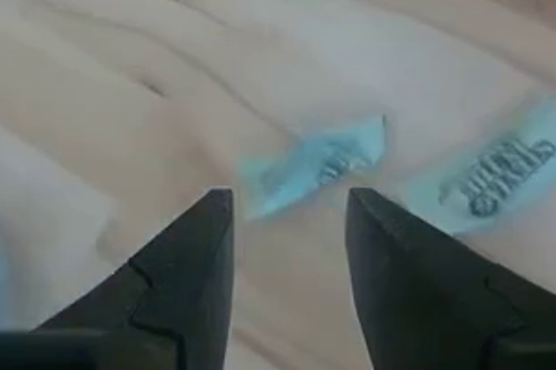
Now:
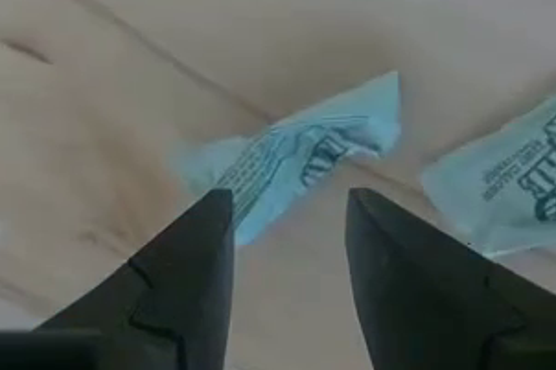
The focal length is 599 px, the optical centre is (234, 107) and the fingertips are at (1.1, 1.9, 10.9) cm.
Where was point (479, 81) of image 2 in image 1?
[436, 126]
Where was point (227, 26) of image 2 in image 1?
[279, 82]
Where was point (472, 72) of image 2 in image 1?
[431, 119]
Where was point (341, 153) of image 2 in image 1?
[344, 167]
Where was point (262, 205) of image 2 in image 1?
[288, 187]
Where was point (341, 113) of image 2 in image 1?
[345, 138]
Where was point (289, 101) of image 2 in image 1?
[313, 131]
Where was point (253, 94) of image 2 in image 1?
[291, 125]
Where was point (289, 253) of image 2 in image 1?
[304, 235]
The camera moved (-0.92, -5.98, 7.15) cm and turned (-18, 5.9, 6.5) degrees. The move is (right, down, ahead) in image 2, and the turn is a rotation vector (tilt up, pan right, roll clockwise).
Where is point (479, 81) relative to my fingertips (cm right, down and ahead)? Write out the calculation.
In image 1: (436, 126)
Lens distortion: small
Without the rotation = (436, 126) rotated by (18, -5.9, -6.5) degrees = (367, -85)
Shift in y = -85 - 81 = -166 px
Pixels from centre = -85 - 107 = -192 px
Depth = (focal length × move down - pixels from centre × move ahead) / shift = (599 × (-5.98) - (-192) × 7.15) / (-166) = (-3582.02 - (-1372.8)) / (-166) = -2209.22 / (-166) = 13.3 cm
Right of the camera = (x - centre x) × depth / focal length = (479 - 234) × 13.3 / 599 = 5.4 cm
Down from the camera = (y - centre y) × depth / focal length = (81 - 107) × 13.3 / 599 = -0.6 cm
From the fingertips = (right, down, depth) - fingertips = (5.4, -0.6, 13.3) - (1.1, 1.9, 10.9) = (4.3, -2.5, 2.4) cm
Between the fingers? no
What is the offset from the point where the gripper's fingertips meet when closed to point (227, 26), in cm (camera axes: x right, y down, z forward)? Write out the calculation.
In image 1: (279, 82)
Lens distortion: small
Without the rotation = (279, 82) rotated by (18, -5.9, -6.5) degrees = (203, -117)
Shift in y = -117 - 26 = -143 px
Pixels from centre = -117 - 107 = -224 px
Depth = (focal length × move down - pixels from centre × move ahead) / shift = (599 × (-5.98) - (-224) × 7.15) / (-143) = (-3582.02 - (-1601.6)) / (-143) = -1980.42 / (-143) = 13.8 cm
Right of the camera = (x - centre x) × depth / focal length = (227 - 234) × 13.8 / 599 = -0.2 cm
Down from the camera = (y - centre y) × depth / focal length = (26 - 107) × 13.8 / 599 = -1.9 cm
From the fingertips = (right, down, depth) - fingertips = (-0.2, -1.9, 13.8) - (1.1, 1.9, 10.9) = (-1.3, -3.8, 2.9) cm
Between the fingers? no
